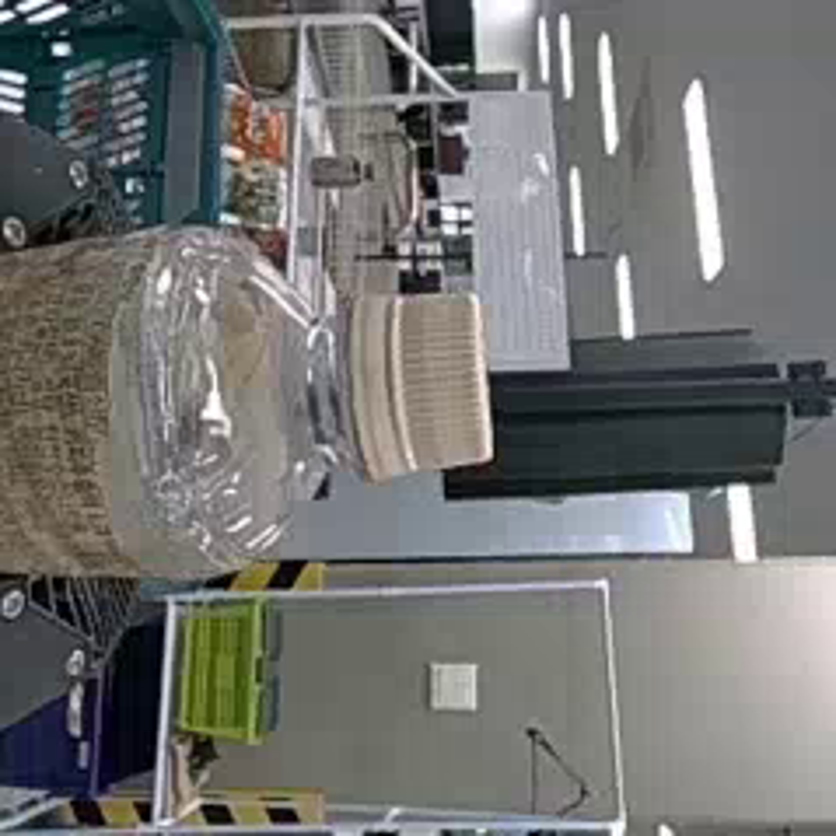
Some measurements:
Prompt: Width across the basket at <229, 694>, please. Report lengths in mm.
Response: The real-world width of the basket at <229, 694> is close to 211 millimetres.

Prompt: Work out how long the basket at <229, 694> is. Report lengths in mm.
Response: The maximum extent of the basket at <229, 694> is roughly 318 millimetres.

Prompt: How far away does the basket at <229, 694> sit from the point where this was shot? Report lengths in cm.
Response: Measured from the camera, the basket at <229, 694> is 187.7 centimetres away.

